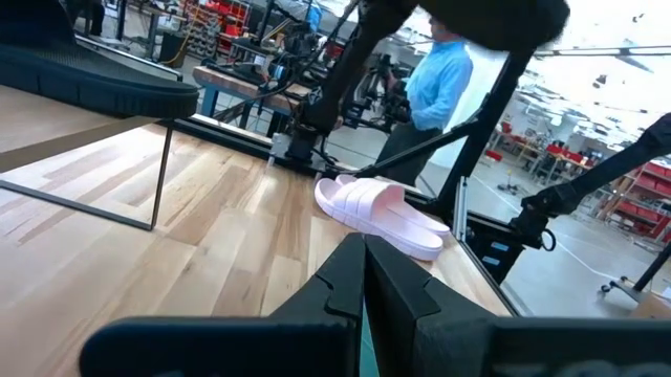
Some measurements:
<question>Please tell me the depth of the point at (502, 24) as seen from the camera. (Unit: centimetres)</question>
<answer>28.6cm</answer>
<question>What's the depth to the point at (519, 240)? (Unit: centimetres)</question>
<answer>88.4cm</answer>
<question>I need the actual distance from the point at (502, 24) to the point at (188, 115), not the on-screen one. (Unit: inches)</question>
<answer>11.1in</answer>
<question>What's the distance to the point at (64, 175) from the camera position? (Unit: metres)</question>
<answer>0.438m</answer>
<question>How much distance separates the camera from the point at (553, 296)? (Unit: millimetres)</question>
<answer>2536mm</answer>
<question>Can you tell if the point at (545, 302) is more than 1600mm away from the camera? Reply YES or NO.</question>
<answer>YES</answer>
